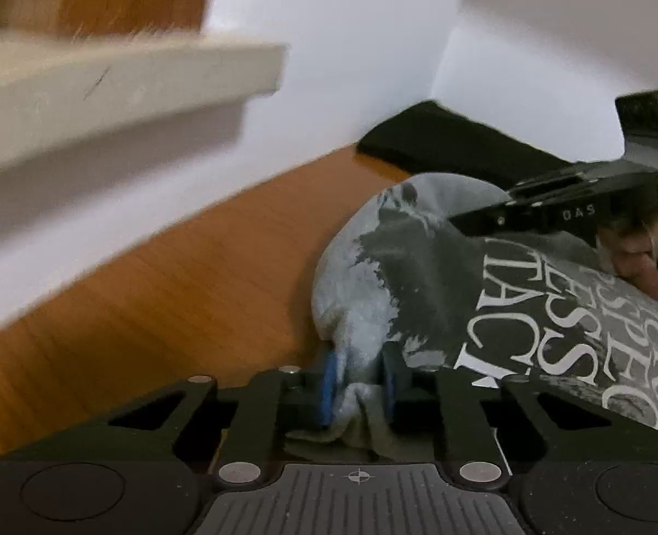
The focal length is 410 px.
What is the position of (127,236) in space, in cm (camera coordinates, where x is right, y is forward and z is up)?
(-10.2, 18.8, 1.5)

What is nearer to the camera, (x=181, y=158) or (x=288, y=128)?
(x=181, y=158)

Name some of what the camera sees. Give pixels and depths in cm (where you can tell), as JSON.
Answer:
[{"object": "cream window ledge", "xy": [75, 96]}, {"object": "brown wooden table", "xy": [158, 293], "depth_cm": 18.4}]

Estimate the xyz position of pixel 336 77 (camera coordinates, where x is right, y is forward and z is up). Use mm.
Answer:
(5, 324, 163)

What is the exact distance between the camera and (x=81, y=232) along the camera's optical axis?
15.7 cm

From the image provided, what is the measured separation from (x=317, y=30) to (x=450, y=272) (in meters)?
0.20

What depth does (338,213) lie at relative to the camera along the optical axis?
287 millimetres

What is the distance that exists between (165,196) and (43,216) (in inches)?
3.08

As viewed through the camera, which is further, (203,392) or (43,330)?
(43,330)

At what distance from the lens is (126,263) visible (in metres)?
0.19

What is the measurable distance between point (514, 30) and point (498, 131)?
18.0 cm

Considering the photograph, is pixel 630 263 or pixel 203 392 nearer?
pixel 203 392

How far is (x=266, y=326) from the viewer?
7.34 inches

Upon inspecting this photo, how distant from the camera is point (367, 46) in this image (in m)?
0.34

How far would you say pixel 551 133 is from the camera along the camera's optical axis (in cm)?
57.5

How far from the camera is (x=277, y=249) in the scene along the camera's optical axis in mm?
235

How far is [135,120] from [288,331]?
11.3cm

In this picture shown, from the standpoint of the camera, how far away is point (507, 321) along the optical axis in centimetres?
15.9
